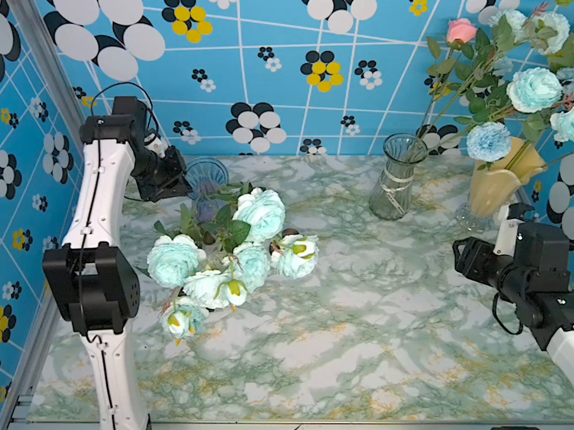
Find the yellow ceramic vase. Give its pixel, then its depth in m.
(493, 183), 0.941 m
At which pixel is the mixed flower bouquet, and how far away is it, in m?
(513, 84), 0.703 m
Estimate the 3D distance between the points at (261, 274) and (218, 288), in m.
0.09
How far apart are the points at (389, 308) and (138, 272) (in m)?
0.57
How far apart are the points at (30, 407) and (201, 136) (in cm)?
73.1
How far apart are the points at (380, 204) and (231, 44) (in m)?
0.52
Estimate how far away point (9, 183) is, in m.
0.89
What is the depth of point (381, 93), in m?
1.10
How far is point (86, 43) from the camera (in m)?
0.98
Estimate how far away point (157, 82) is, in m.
1.08
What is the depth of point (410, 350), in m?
0.90
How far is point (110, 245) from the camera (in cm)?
55.9
